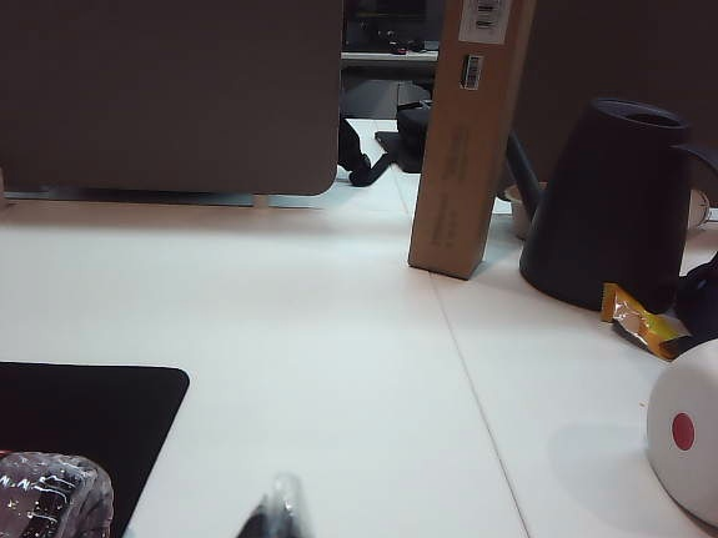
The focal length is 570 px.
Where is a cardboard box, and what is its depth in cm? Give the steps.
Location: (468, 139)
Edges: (430, 126), (506, 141)
Apparent size = sqrt((506 - 430)**2 + (141 - 126)**2) = 77 px
Physical size ~ 7.2 cm
Depth = focal length * physical size / apparent size = 570 * 7.2 / 77 = 53.3 cm
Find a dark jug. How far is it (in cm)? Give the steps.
Location: (606, 201)
Edges: (565, 299), (631, 102)
Apparent size = sqrt((631 - 565)**2 + (299 - 102)**2) = 208 px
Physical size ~ 18.1 cm
Depth = focal length * physical size / apparent size = 570 * 18.1 / 208 = 49.6 cm
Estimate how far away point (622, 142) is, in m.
0.471
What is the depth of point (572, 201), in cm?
51.3
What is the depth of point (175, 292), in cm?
53.2
